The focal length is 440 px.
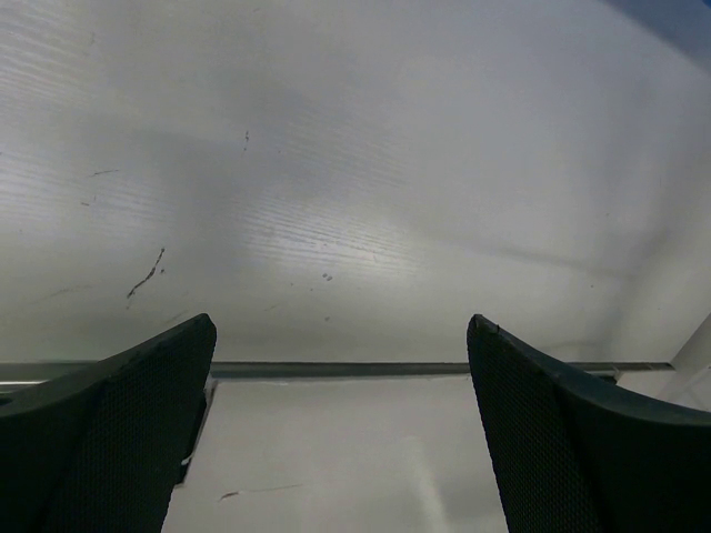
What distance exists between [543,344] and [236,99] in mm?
447

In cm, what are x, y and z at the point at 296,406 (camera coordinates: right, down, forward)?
(-5.2, 11.9, 38.0)

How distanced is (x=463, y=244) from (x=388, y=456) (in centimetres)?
26.7

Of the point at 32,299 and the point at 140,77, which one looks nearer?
the point at 140,77

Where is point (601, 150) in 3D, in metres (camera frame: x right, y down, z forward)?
(0.219, -0.107, 0.386)

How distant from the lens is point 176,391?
116 millimetres

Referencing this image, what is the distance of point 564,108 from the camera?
1.120 feet

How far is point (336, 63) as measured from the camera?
9.84 inches

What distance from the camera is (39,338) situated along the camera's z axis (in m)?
0.26

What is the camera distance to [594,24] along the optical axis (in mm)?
313

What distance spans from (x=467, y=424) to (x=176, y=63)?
485 millimetres

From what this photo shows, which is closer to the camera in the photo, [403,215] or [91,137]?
[91,137]

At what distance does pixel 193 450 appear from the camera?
0.35 m

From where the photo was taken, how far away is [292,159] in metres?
0.27

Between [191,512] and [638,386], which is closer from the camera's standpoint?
[191,512]

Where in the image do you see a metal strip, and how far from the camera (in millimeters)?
(422,368), 438 millimeters

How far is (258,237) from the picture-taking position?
28.6cm

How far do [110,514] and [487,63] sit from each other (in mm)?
311
